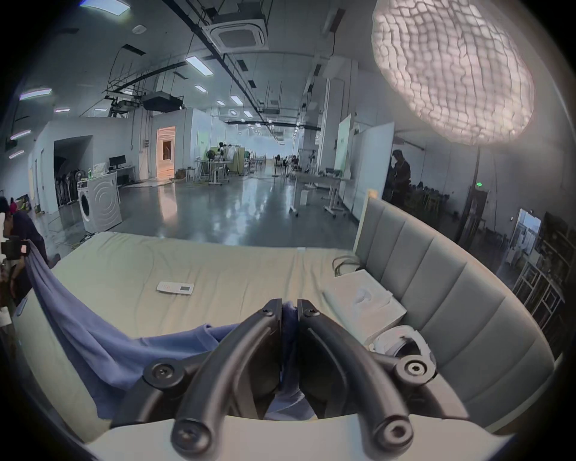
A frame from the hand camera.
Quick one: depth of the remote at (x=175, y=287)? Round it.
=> Roughly 0.57 metres.
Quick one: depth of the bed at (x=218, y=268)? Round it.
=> Roughly 0.75 metres.
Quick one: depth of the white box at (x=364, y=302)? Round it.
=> Roughly 0.52 metres.
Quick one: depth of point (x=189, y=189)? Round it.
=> Roughly 4.46 metres.
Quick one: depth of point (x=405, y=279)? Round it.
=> Roughly 0.53 metres.
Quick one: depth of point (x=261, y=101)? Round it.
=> Roughly 6.01 metres.
